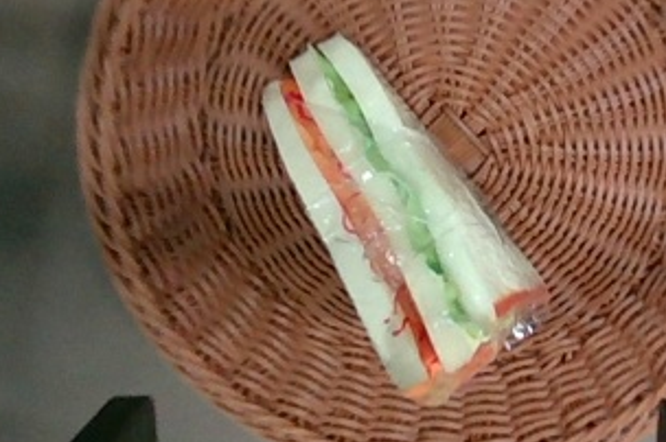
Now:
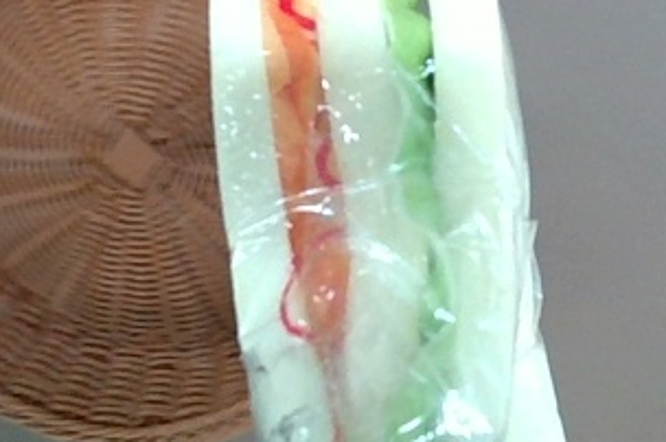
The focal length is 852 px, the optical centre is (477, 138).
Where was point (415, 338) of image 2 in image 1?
moved
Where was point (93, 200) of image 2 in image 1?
hidden
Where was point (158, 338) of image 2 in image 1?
hidden
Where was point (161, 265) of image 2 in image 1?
hidden
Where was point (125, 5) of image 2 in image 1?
out of view
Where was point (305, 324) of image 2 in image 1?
moved
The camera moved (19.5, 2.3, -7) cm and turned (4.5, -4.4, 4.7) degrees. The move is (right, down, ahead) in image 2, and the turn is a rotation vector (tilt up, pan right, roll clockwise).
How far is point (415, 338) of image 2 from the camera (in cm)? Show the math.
Match in image 1: it moved, so can't triangulate
Depth by eye ≈ 11.8 cm
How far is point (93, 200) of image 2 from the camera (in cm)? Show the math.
Match in image 1: hidden, so can't triangulate
Depth by eye ≈ 45.4 cm
